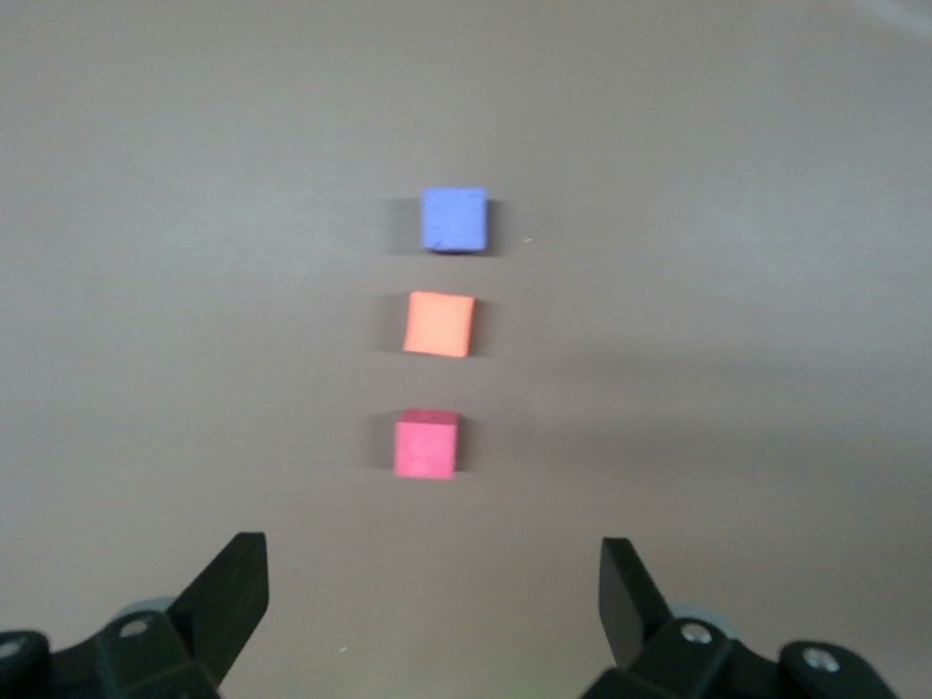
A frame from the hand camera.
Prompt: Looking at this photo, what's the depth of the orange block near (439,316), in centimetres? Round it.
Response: Around 58cm.

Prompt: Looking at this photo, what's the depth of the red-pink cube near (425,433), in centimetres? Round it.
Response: Around 59cm.

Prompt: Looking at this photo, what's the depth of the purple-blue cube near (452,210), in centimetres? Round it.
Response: Around 56cm.

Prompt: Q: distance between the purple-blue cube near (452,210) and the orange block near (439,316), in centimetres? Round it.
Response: About 11cm, straight-line.

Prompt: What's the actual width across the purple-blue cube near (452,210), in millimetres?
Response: I'd say 62mm.

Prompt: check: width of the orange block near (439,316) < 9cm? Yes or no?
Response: Yes.

